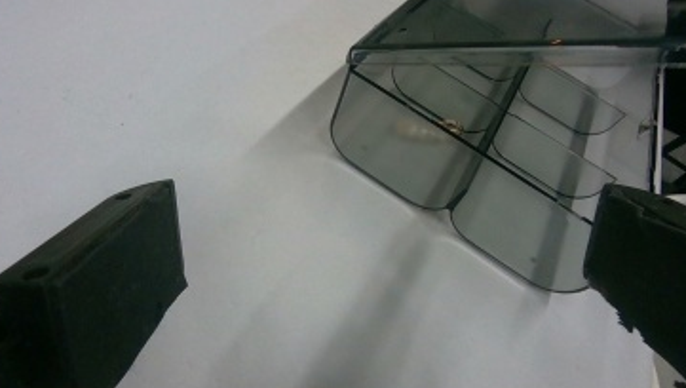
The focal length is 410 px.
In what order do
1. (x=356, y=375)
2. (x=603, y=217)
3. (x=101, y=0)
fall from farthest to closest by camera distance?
(x=101, y=0), (x=356, y=375), (x=603, y=217)

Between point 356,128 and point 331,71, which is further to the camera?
point 331,71

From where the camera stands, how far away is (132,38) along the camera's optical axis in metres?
0.190

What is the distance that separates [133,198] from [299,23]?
7.16 inches

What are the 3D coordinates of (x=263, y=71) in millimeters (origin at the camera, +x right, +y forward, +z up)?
(-39, 201, 60)

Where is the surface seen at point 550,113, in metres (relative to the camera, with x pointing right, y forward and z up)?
(0.125, 0.246, 0.049)

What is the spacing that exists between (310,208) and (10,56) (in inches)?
5.44

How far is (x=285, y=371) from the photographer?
13.0cm

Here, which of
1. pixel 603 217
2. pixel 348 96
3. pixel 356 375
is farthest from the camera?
pixel 348 96

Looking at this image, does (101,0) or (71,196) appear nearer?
(71,196)

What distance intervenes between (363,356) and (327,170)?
0.076 m

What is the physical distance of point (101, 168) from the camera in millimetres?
150

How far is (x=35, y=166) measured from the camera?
14.4 cm

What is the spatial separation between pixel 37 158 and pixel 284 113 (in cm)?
9.6

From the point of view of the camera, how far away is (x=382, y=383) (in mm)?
136

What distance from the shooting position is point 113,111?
0.541ft

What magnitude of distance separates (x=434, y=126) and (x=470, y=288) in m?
0.067

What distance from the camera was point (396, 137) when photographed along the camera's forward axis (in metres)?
0.159

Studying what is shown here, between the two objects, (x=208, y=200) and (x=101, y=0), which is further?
(x=101, y=0)

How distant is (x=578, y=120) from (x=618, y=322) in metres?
0.127

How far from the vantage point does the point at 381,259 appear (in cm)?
16.1

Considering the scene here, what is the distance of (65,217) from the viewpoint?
13.7 centimetres

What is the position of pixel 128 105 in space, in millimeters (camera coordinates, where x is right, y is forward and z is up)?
(-88, 168, 36)
